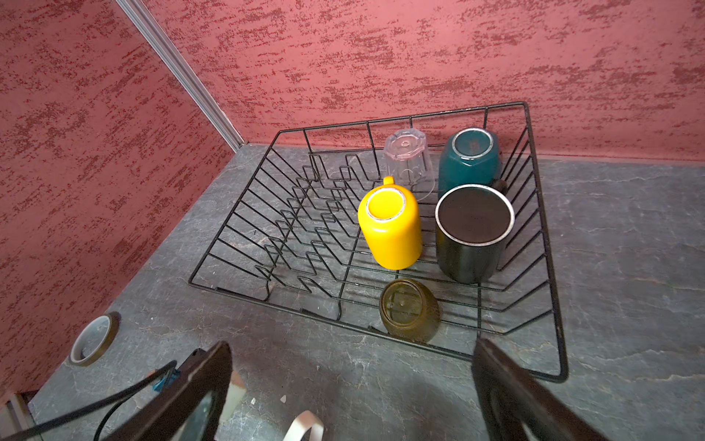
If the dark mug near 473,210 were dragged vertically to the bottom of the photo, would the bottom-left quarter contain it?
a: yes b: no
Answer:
b
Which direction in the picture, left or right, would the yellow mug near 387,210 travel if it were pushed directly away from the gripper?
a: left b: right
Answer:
b
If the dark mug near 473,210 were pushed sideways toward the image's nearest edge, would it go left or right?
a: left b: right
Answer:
b
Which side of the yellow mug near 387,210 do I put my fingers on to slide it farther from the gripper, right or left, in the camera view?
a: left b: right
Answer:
a
